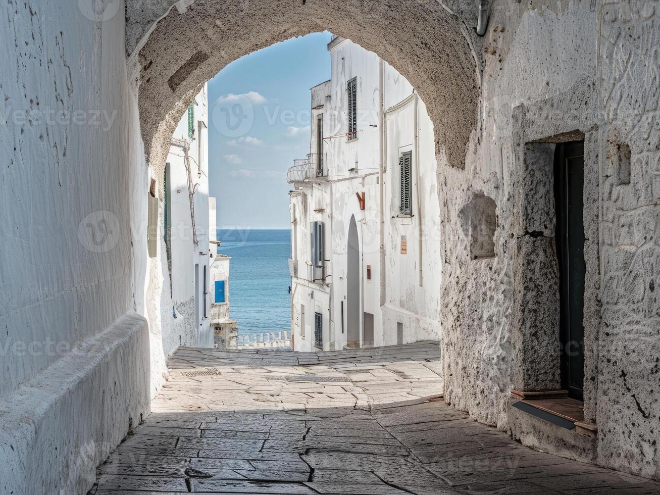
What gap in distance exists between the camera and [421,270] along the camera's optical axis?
13.8 metres

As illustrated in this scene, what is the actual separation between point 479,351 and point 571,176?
157 centimetres

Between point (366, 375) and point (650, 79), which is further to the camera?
point (366, 375)

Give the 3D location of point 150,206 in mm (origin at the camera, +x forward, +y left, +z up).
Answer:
(8615, 1992, 452)

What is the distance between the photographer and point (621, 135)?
4.21 metres

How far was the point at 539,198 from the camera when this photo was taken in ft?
17.4

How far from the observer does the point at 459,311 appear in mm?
6532

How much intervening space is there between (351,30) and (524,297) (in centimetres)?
330

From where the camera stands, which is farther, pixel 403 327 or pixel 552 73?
pixel 403 327

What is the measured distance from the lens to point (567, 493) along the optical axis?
3892mm

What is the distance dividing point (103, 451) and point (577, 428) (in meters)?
2.80

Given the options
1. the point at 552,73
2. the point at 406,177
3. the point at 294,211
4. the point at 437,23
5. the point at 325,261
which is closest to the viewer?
the point at 552,73

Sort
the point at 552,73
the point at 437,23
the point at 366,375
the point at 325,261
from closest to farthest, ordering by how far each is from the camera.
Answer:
the point at 552,73 → the point at 437,23 → the point at 366,375 → the point at 325,261

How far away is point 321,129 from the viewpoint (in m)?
23.7

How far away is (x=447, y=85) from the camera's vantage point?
6615 mm

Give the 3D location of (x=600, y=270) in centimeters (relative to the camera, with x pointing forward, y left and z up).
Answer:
(446, -156, -13)

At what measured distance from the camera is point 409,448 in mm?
5373

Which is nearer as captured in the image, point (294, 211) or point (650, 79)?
point (650, 79)

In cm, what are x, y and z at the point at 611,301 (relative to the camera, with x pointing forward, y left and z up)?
(435, -159, -31)

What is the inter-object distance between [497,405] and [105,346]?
9.29 ft

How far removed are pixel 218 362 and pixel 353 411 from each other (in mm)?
3328

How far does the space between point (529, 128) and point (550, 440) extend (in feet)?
6.73

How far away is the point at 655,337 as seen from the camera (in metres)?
3.98
